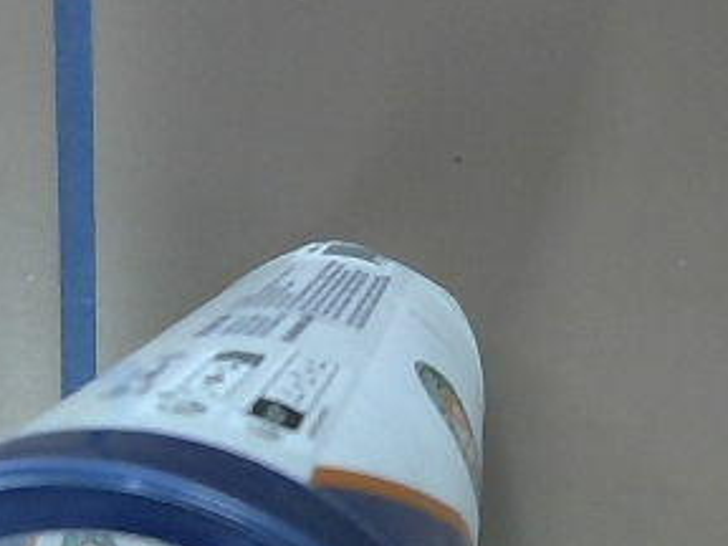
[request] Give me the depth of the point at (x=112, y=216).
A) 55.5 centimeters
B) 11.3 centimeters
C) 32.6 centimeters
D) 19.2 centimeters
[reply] C
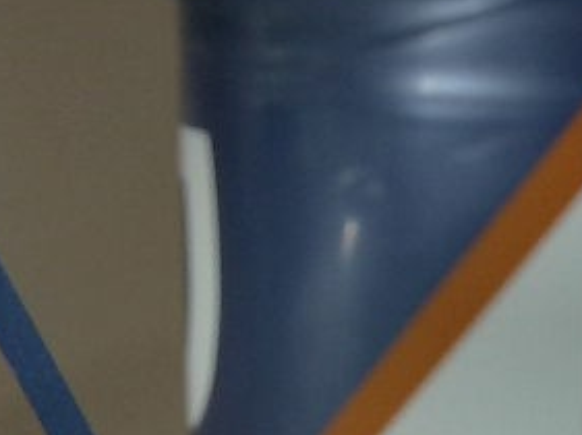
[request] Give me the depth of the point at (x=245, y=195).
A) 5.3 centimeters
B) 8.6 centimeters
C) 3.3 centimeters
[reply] B
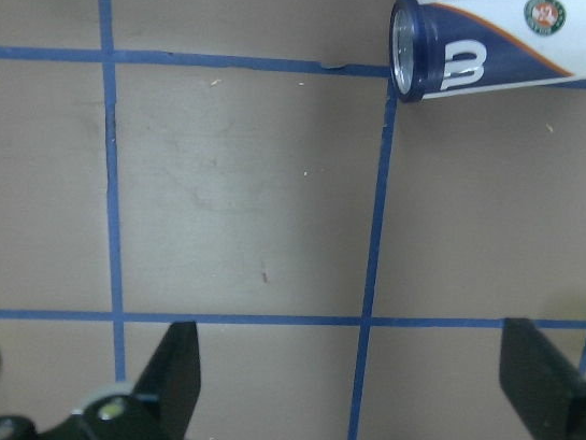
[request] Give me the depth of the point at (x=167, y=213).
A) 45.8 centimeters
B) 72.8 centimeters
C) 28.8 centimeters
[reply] A
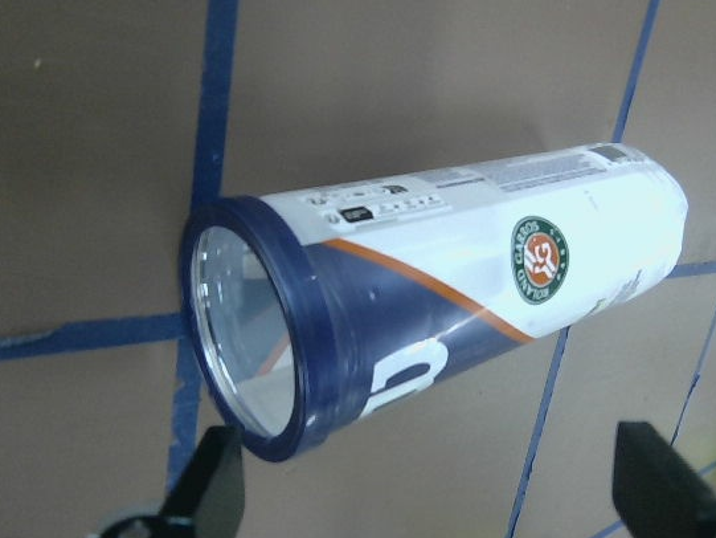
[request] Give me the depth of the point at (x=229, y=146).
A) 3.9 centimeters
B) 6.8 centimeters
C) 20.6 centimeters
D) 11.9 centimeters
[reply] C
